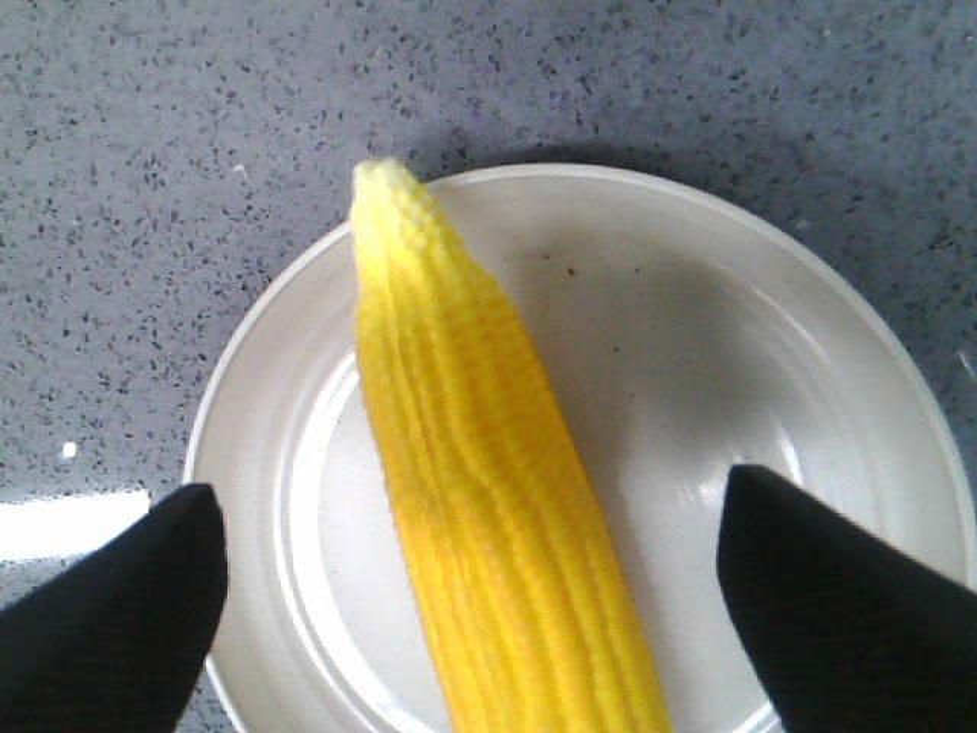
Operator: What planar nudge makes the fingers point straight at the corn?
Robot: Right by 1.3 centimeters; down by 4.1 centimeters
